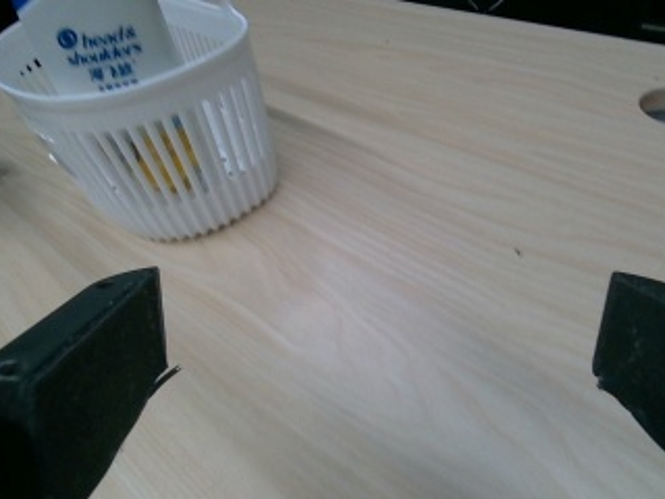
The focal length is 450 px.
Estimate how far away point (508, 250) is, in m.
0.240
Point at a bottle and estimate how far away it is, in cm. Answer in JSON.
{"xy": [100, 40], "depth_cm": 19.0}
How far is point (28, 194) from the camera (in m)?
0.331
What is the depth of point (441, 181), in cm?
28.1
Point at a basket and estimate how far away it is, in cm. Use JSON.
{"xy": [161, 144], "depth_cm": 22.1}
